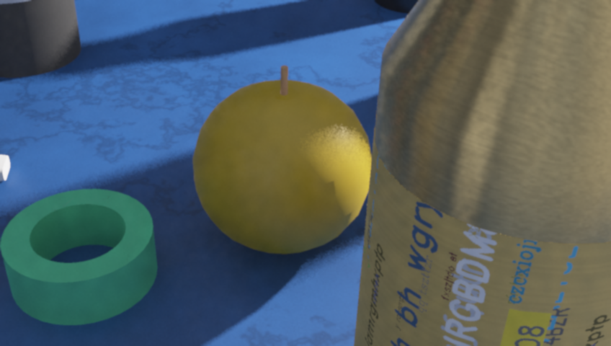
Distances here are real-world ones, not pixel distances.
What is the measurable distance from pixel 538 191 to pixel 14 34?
1.050 ft

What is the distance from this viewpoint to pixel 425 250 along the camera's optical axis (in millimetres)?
146

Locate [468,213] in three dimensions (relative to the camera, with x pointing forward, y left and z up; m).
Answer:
(0.135, -0.029, -0.007)

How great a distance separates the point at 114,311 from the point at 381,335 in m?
0.119

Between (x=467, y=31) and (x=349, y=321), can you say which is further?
(x=349, y=321)

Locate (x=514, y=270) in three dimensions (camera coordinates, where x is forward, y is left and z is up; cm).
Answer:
(13.8, -3.8, -1.8)

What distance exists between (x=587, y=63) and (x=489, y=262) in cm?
3.9

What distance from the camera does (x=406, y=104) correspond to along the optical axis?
138 mm

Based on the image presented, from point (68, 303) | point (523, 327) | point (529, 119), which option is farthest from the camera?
point (68, 303)

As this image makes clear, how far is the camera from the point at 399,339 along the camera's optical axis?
16.3 centimetres

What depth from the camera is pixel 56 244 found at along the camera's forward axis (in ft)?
0.916

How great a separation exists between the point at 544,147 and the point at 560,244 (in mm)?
20

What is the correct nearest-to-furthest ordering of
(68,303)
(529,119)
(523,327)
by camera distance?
(529,119) < (523,327) < (68,303)

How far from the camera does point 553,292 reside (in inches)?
5.48

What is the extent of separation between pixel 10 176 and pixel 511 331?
0.792 feet

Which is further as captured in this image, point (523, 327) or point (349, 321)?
point (349, 321)

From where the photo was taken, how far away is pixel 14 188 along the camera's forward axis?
314 millimetres

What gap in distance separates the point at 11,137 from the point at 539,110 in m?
0.281

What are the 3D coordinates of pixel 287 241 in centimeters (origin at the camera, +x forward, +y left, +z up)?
(26.1, 0.6, -2.3)

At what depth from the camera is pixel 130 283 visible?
25.5cm

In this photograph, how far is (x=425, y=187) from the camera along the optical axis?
140 millimetres

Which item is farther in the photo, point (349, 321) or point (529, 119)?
point (349, 321)

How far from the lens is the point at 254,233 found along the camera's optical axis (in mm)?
260
